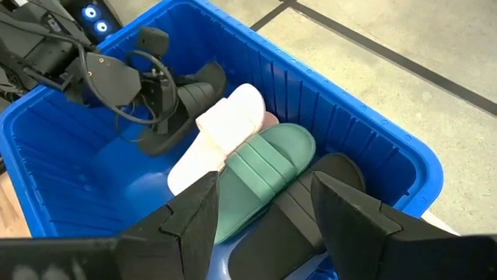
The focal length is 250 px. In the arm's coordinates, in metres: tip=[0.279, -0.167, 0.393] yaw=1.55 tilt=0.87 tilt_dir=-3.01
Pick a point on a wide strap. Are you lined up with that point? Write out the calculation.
Wide strap: at (262, 168)
Spot straight below the gripper: (290, 246)
Error right in the image ~ -0.033 m
Error up in the image ~ 0.108 m
Image right, in the arm's axes = (cos(yaw), sin(yaw)) = (cos(1.55), sin(1.55)) = (0.021, 1.000)
Image up, in the arm's axes = (-sin(yaw), cos(yaw)) = (-1.000, 0.021)
Move = error right * image right + error up * image up = -0.033 * (0.021, 1.000) + 0.108 * (-1.000, 0.021) = (-0.109, -0.031) m
Goal = tip + move = (0.279, -0.167) + (-0.109, -0.031) = (0.170, -0.198) m
Length of the move = sqrt((-0.109)**2 + (-0.031)**2) = 0.113 m
Lined up (within 0.02 m)? 0.113 >= 0.02, so no
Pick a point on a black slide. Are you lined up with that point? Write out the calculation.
Black slide: at (269, 253)
Spot straight below the gripper: (290, 246)
Error right in the image ~ -0.032 m
Error up in the image ~ -0.009 m
Image right, in the arm's axes = (cos(yaw), sin(yaw)) = (cos(1.55), sin(1.55)) = (0.021, 1.000)
Image up, in the arm's axes = (-sin(yaw), cos(yaw)) = (-1.000, 0.021)
Move = error right * image right + error up * image up = -0.032 * (0.021, 1.000) + (-0.009) * (-1.000, 0.021) = (0.008, -0.032) m
Goal = tip + move = (0.279, -0.167) + (0.008, -0.032) = (0.287, -0.199) m
Length of the move = sqrt(0.008**2 + (-0.032)**2) = 0.033 m
Lined up (within 0.02 m)? 0.033 >= 0.02, so no
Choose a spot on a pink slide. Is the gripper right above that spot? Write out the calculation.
Pink slide: at (237, 117)
Spot straight below the gripper: (290, 246)
Error right in the image ~ -0.077 m
Error up in the image ~ 0.210 m
Image right, in the arm's axes = (cos(yaw), sin(yaw)) = (cos(1.55), sin(1.55)) = (0.021, 1.000)
Image up, in the arm's axes = (-sin(yaw), cos(yaw)) = (-1.000, 0.021)
Move = error right * image right + error up * image up = -0.077 * (0.021, 1.000) + 0.210 * (-1.000, 0.021) = (-0.212, -0.073) m
Goal = tip + move = (0.279, -0.167) + (-0.212, -0.073) = (0.067, -0.240) m
Length of the move = sqrt((-0.212)**2 + (-0.073)**2) = 0.224 m
Lined up (within 0.02 m)? 0.224 >= 0.02, so no
